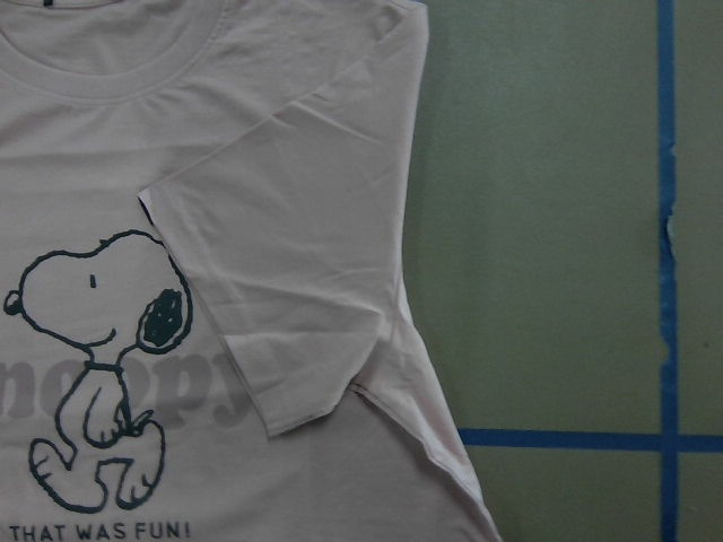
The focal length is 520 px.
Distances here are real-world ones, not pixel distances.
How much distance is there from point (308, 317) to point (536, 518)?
0.176 metres

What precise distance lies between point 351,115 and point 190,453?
23.0 centimetres

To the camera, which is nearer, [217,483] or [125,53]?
[217,483]

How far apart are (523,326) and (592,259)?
5.8 centimetres

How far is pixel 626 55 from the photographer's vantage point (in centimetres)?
32.3

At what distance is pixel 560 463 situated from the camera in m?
0.304

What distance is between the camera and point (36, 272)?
1.093 feet

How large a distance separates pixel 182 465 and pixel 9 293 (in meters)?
0.157

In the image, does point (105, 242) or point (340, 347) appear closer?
point (340, 347)

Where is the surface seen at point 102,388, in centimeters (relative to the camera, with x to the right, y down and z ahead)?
(-16.1, 7.4, 32.3)

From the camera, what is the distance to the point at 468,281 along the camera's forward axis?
317 mm

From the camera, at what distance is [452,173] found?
1.062 ft

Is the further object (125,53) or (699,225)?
(125,53)

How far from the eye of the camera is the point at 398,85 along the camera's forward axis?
32.7cm

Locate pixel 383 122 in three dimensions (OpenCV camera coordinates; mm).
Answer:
(13, -91, 325)

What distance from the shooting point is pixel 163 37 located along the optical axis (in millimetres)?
343

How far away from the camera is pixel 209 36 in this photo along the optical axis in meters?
0.341

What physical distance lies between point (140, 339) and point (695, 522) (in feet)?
1.132

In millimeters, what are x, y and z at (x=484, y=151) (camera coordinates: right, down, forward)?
(75, -73, 324)

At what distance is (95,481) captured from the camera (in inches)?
12.48

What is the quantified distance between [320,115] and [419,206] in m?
0.085
